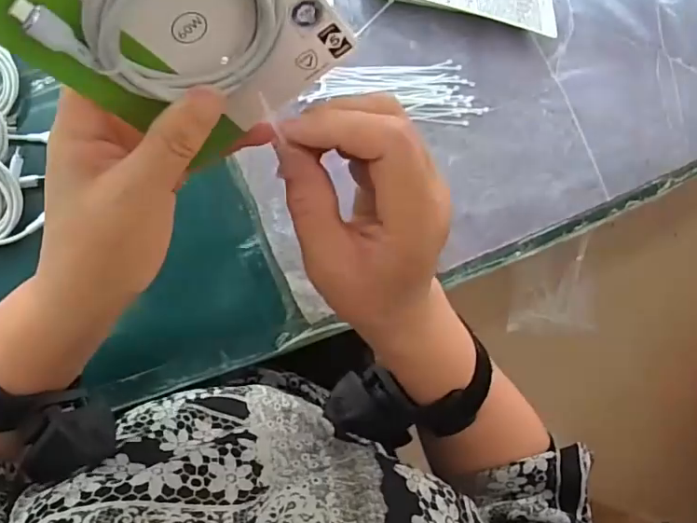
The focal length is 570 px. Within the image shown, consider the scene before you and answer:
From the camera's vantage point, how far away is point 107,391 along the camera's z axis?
0.41m

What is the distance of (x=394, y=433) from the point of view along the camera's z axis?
375 millimetres

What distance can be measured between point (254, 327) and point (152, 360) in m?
0.08

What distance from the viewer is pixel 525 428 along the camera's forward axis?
0.36 meters

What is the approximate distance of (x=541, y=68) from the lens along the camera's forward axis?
0.55 meters

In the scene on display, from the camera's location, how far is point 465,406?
0.33 meters

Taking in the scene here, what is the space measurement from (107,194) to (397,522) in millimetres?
193

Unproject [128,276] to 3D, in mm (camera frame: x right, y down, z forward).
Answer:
(-93, 6, 231)

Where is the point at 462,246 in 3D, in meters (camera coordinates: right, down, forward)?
(0.099, -0.014, 0.489)

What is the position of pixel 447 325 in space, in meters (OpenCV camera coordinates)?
(0.055, 0.033, 0.309)

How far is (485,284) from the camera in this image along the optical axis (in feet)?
4.16

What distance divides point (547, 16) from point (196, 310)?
1.460 feet

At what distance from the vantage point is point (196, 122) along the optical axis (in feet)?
0.72

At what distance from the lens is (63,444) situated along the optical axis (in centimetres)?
25.2

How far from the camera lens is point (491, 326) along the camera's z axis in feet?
4.31
